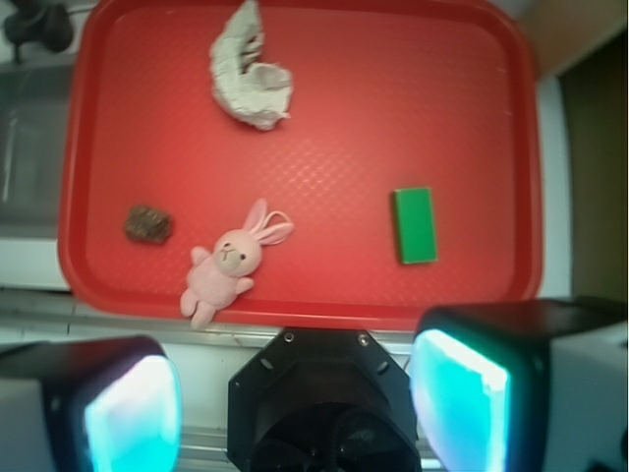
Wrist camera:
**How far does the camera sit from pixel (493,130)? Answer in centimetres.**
28.1 cm.

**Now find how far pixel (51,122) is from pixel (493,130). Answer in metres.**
0.403 m.

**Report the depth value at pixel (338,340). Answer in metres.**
0.256 m.

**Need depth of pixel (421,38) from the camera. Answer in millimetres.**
284 mm.

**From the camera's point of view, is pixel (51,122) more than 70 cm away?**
No.

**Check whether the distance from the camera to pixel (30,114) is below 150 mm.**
No.

